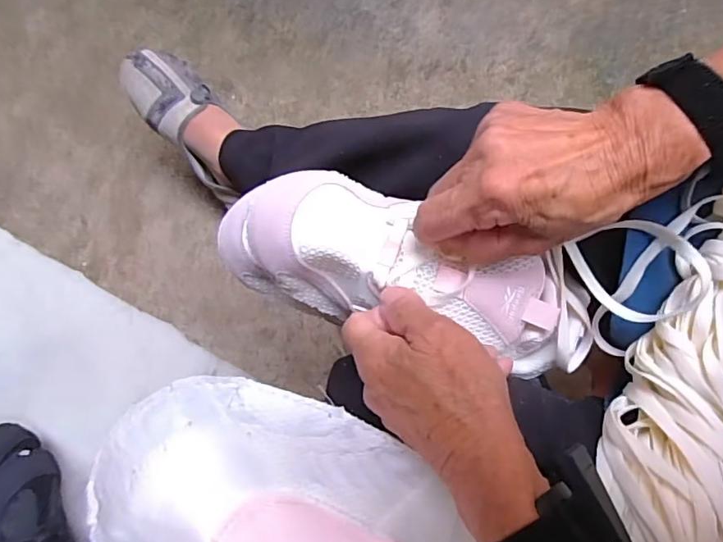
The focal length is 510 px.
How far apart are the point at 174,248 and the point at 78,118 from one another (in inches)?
9.96

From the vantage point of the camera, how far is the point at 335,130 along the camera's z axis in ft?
1.640

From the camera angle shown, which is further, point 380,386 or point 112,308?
point 112,308

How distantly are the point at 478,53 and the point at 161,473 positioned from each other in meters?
0.688

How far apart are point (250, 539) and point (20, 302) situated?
608mm

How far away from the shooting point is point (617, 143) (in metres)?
0.234

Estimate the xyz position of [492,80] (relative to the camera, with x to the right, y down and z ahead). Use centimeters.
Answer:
(19.0, -27.3, 72.6)

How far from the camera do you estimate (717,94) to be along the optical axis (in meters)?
0.217

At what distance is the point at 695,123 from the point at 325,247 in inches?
7.74

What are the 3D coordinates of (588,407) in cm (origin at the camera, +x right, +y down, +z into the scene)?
(15.4, 9.3, 33.6)

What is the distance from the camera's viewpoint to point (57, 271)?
72.0 centimetres

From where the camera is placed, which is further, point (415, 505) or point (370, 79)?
point (370, 79)

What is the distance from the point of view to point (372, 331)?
10.94 inches

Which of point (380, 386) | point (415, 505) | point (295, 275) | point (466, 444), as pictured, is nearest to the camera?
point (466, 444)

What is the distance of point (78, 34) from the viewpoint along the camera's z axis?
2.726 feet

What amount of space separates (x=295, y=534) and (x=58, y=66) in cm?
81.2

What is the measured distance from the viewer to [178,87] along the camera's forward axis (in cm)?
60.8

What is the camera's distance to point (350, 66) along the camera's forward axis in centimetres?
75.9

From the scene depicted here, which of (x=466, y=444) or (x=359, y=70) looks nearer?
(x=466, y=444)

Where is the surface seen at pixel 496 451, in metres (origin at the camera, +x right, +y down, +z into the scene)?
(0.058, 0.076, 0.213)

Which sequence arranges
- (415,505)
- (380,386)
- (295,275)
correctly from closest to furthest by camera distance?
(380,386), (415,505), (295,275)

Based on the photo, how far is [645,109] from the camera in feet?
0.769

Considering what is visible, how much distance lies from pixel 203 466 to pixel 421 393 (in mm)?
124
